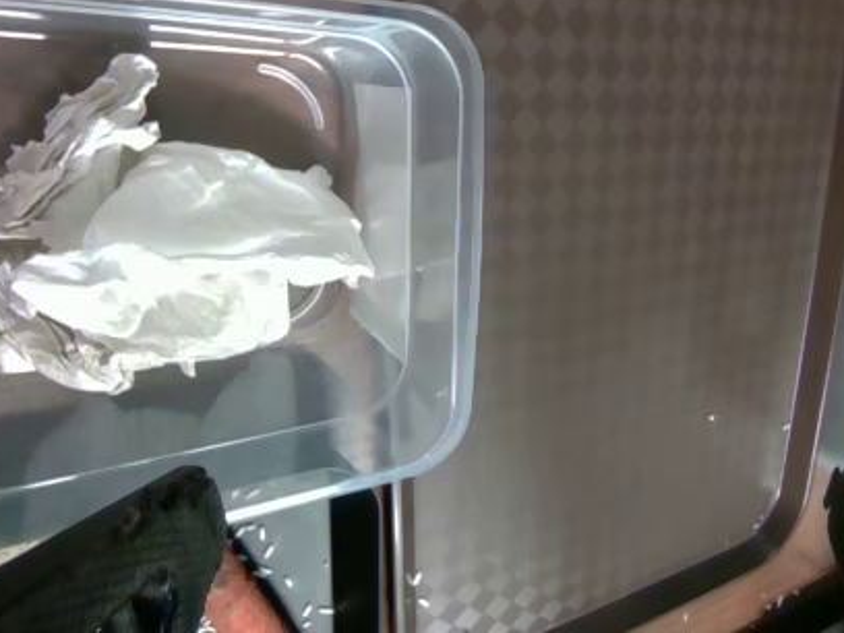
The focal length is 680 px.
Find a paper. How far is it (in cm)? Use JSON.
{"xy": [135, 269], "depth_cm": 17.8}
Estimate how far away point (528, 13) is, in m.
0.285
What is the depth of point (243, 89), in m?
0.237
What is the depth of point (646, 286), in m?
0.357
